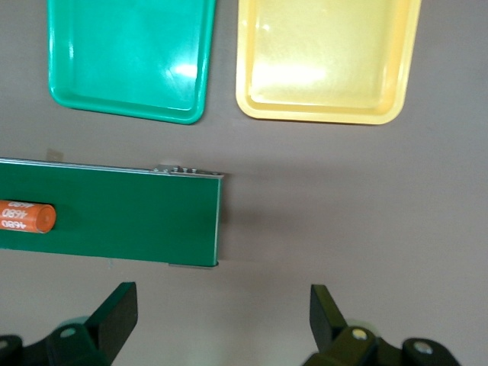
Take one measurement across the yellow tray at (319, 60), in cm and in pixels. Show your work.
Actual size: about 26.7 cm
Edge pixels: (237, 62), (410, 62)
Size in the image = 410 - 237 = 173 px
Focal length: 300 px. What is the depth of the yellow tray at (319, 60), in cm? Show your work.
Depth = focal length * actual size / size in the image = 300 * 26.7 / 173 = 46.3 cm
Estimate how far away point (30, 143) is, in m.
0.52
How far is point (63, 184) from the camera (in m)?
0.46
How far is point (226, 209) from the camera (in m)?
0.54
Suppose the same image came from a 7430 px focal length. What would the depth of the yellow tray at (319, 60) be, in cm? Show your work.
Depth = focal length * actual size / size in the image = 7430 * 26.7 / 173 = 1146.7 cm
